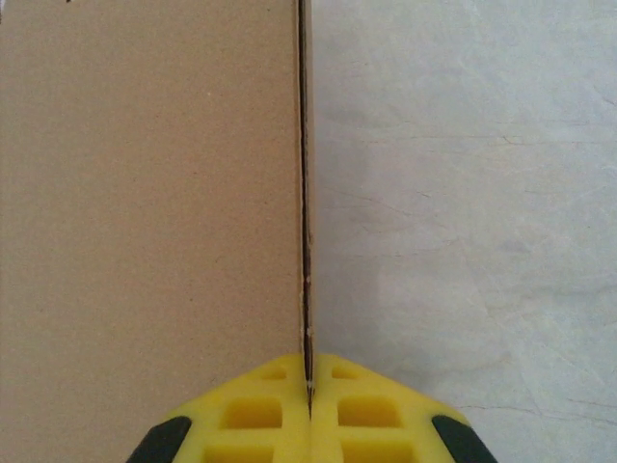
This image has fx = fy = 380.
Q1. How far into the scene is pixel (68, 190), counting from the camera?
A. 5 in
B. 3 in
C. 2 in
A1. A

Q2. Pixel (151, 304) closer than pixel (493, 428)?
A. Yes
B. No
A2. A

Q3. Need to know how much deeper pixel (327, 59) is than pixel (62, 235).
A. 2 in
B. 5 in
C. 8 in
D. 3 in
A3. B

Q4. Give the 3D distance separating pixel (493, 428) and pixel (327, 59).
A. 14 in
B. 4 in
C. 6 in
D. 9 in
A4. D

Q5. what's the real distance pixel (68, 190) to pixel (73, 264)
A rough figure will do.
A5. 1 in.

